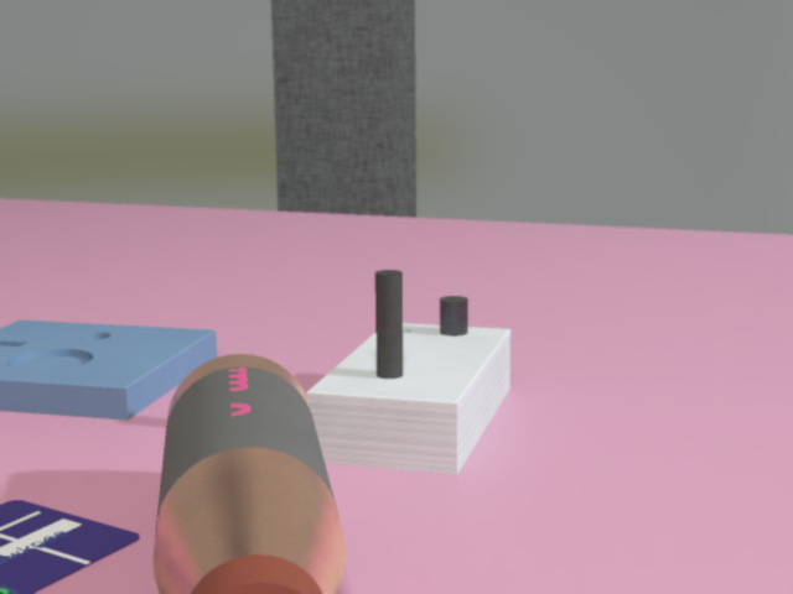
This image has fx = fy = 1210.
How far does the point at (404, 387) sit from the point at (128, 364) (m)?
0.13 m
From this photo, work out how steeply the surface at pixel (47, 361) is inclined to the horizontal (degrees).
2 deg
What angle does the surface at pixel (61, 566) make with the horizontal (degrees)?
0 deg
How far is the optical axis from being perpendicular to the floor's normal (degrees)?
13 deg
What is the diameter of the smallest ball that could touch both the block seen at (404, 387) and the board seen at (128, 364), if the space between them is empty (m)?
0.08 m
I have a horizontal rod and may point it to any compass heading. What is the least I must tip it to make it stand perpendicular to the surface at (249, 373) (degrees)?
82 deg
